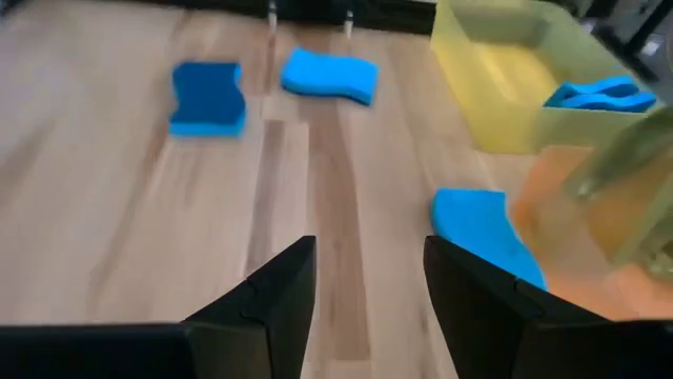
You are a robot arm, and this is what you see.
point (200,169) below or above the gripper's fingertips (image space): above
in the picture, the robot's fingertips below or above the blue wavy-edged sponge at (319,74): below
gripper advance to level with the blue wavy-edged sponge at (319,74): 31.8 centimetres
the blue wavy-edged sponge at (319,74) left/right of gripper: left
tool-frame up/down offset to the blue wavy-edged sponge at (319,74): up 4.4 centimetres
